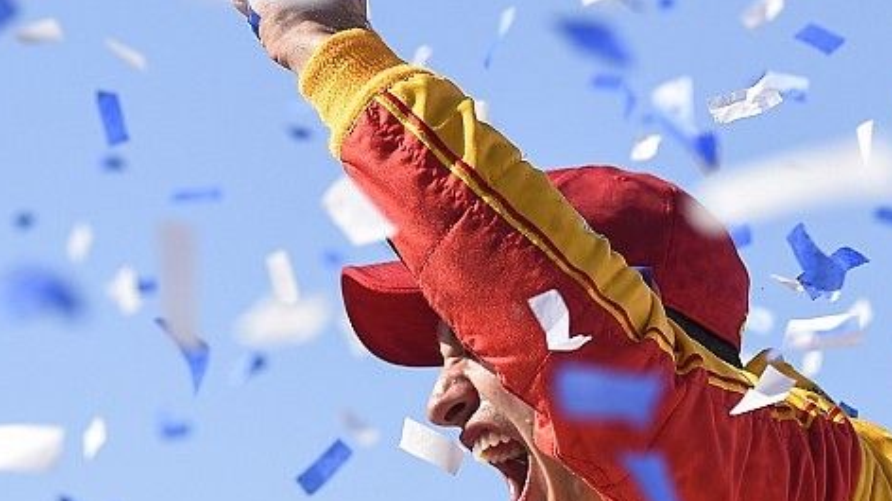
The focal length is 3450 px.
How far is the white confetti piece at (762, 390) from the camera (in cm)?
432.4
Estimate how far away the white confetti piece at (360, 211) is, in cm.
430.1
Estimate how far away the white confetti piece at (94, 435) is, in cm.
593.7
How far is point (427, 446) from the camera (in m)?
5.461
